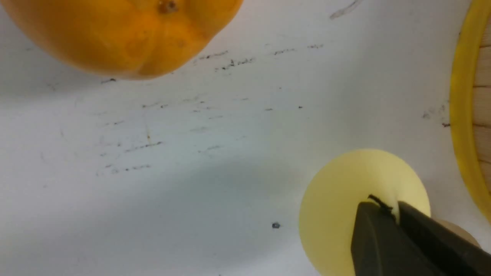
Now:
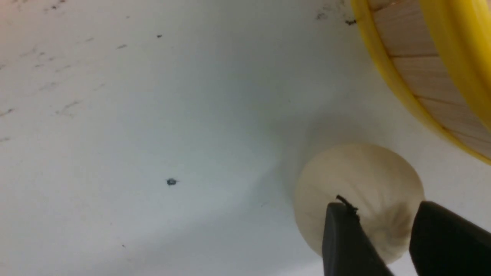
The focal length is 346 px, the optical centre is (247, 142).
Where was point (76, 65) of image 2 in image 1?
[227, 117]
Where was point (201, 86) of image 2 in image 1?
[322, 152]
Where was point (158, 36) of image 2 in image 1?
[299, 107]
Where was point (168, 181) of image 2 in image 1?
[273, 225]
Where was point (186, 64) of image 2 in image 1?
[315, 133]
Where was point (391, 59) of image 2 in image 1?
[475, 162]
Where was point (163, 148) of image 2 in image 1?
[279, 197]
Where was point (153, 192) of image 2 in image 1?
[260, 233]
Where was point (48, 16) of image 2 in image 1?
[216, 74]
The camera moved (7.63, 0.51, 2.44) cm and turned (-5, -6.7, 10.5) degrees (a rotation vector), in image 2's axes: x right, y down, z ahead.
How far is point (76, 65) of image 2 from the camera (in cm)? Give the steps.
Same point in image 1: (227, 117)
Lens distortion: small
Corrected for the turn = (227, 117) rotated by (5, 6.7, -10.5) degrees = (260, 87)
Parallax in x = 260 - 76 = 184 px
Pixels from centre = 260 - 247 = 13 px
Depth = (focal length * move right - pixels from centre * move ahead) / parallax = (346 * 7.63 - 13 * 2.44) / 184 = (2639.98 - 31.72) / 184 = 2608.26 / 184 = 14.2 cm
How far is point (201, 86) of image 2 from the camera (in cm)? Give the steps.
Same point in image 1: (322, 152)
Lens distortion: small
Corrected for the turn = (322, 152) rotated by (5, 6.7, -10.5) degrees = (364, 104)
Parallax in x = 364 - 201 = 163 px
Pixels from centre = 364 - 247 = 117 px
Depth = (focal length * move right - pixels from centre * move ahead) / parallax = (346 * 7.63 - 117 * 2.44) / 163 = (2639.98 - 285.48) / 163 = 2354.5 / 163 = 14.4 cm
